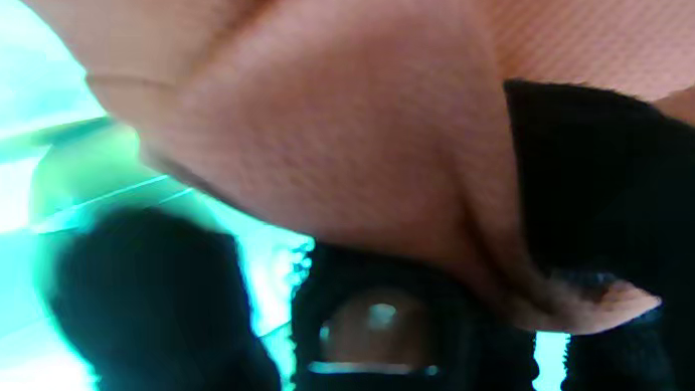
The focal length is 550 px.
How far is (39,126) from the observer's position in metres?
0.42

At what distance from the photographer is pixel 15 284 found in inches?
16.42

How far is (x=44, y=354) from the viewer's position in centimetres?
40.9

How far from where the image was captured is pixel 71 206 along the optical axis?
419mm

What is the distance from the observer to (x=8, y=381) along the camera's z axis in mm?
407

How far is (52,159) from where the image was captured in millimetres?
439

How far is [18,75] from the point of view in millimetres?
347
